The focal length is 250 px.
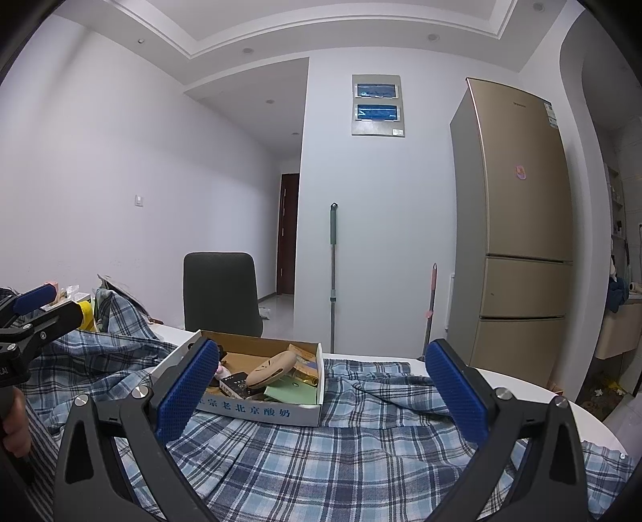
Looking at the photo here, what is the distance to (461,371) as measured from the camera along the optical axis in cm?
8.1

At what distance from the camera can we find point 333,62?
1.328 metres

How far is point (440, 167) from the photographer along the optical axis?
125.3 centimetres

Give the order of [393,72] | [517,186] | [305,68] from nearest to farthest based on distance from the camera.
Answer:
[517,186] → [393,72] → [305,68]

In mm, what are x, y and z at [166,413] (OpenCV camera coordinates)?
(-52, 49, 61)

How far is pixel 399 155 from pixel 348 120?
39.6 cm

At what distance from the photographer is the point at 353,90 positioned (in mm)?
1322

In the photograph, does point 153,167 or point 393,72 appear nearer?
point 393,72

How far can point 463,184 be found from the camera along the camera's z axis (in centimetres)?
108.8

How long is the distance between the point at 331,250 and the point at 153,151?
169.4 cm

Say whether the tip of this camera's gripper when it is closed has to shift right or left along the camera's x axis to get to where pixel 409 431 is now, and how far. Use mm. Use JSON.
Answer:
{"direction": "right", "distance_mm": 114}

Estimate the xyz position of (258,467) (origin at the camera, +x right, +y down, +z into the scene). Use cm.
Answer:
(-6.4, 20.7, 18.8)

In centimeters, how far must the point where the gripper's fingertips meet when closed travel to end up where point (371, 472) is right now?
19.1

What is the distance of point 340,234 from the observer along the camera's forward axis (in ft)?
4.692

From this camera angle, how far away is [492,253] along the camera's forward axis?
79.2 cm

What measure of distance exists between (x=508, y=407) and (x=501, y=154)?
1.089 metres

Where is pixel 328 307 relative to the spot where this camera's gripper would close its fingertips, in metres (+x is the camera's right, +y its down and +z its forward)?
(0.049, 0.200, 1.343)

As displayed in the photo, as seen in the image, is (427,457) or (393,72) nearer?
(427,457)

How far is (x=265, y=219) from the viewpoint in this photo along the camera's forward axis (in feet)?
12.583

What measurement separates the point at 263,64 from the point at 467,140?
5.434 ft

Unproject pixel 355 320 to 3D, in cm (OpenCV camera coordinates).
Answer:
(21.0, 31.1, 144.2)

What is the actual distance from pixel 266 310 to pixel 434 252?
8.547ft

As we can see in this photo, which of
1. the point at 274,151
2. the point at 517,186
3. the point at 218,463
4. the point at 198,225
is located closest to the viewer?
the point at 218,463

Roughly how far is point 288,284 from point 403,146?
11.209ft

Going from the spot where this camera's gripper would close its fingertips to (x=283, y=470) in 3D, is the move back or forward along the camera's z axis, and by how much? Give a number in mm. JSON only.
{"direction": "forward", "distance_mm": 59}

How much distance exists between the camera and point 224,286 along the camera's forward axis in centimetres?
109.4
